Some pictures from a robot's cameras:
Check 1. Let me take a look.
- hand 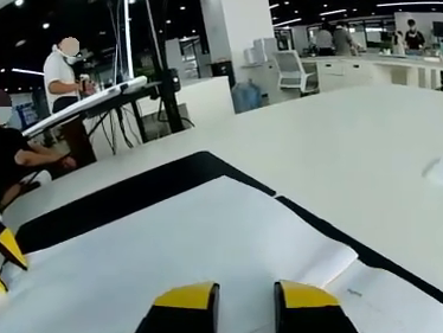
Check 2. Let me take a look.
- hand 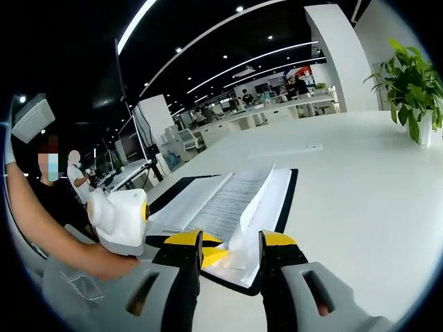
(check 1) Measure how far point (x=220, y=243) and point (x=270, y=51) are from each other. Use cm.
approx 384.6 centimetres
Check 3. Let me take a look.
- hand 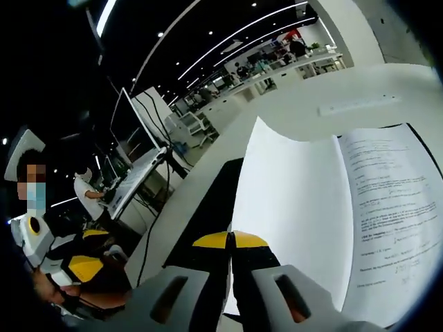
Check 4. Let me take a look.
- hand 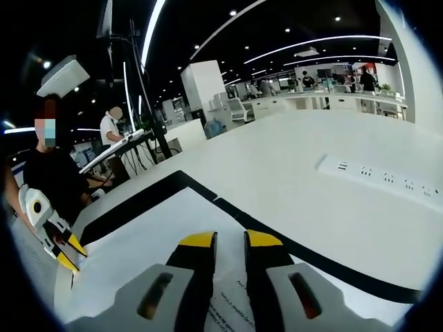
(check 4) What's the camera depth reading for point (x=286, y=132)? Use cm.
That's 38.8 centimetres.
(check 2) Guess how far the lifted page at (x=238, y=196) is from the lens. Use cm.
I'd estimate 32.9 centimetres.
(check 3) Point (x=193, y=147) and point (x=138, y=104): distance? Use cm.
Somewhere around 230.5 centimetres.
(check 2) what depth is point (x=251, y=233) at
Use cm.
I'd say 22.0 centimetres.
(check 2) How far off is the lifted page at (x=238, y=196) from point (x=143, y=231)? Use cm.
Approximately 22.9 centimetres.
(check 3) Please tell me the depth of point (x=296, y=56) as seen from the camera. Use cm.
Looks like 295.1 centimetres.
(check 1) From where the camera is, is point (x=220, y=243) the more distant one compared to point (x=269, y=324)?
Yep.
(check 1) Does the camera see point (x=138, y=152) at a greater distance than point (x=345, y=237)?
Yep.
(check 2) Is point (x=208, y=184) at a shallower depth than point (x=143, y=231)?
Nope.
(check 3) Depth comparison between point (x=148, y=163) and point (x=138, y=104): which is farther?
Point (x=138, y=104) lies farther out.
